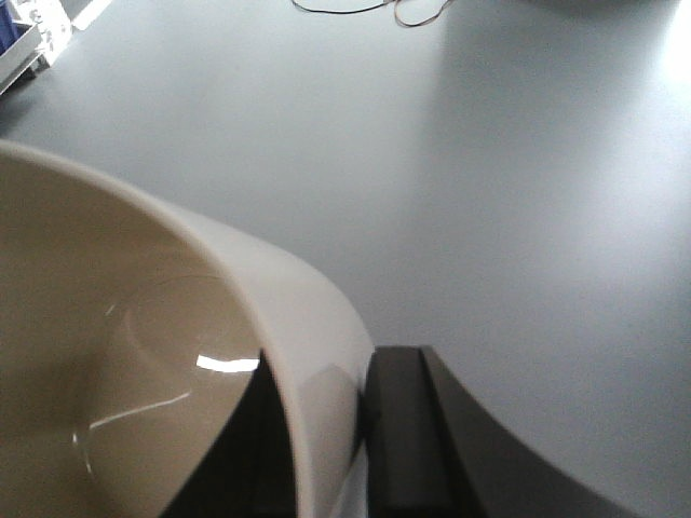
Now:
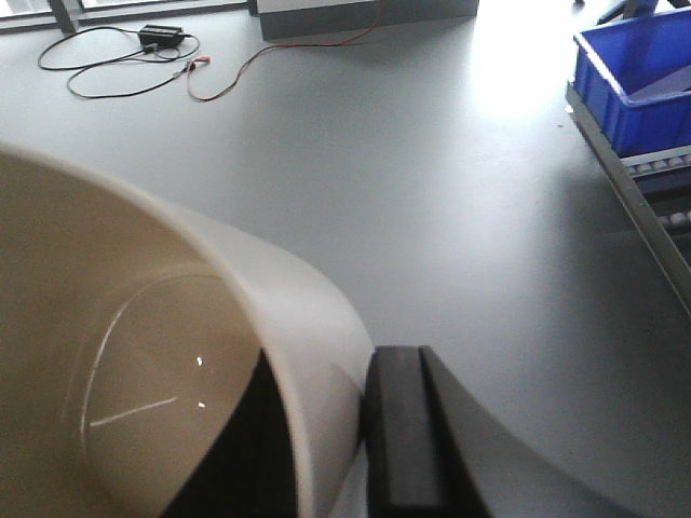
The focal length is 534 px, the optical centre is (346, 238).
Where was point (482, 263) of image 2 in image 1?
[646, 218]
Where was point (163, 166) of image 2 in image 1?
[358, 75]
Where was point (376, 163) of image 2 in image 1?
[560, 109]
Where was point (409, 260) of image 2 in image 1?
[570, 199]
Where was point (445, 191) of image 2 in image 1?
[626, 147]
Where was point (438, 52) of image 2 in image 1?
[657, 20]
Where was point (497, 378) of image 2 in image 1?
[631, 318]
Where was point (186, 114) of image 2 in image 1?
[388, 36]
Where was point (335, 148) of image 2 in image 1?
[521, 88]
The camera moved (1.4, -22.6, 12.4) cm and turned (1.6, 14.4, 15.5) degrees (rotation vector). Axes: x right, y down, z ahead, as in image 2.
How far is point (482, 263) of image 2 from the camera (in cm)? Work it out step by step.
Match in image 1: (646, 218)
Lens distortion: small
Corrected for the turn = (646, 218) rotated by (-1.6, -14.4, -15.5) degrees = (477, 179)
Disparity in y = 179 - 263 = -84 px
Pixels from centre = 179 - 238 = -59 px
Depth = (focal length × move down - pixels from centre × move ahead) / disparity = (534 × (-22.6) - (-59) × 12.4) / (-84) = (-12068.4 - (-731.6)) / (-84) = -11336.8 / (-84) = 135.0 cm
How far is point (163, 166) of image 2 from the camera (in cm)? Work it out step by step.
Match in image 1: (358, 75)
Lens distortion: small
Corrected for the turn = (358, 75) rotated by (-1.6, -14.4, -15.5) degrees = (180, 107)
Disparity in y = 107 - 166 = -59 px
Pixels from centre = 107 - 238 = -131 px
Depth = (focal length × move down - pixels from centre × move ahead) / disparity = (534 × (-22.6) - (-131) × 12.4) / (-59) = (-12068.4 - (-1624.4)) / (-59) = -10444 / (-59) = 177.0 cm
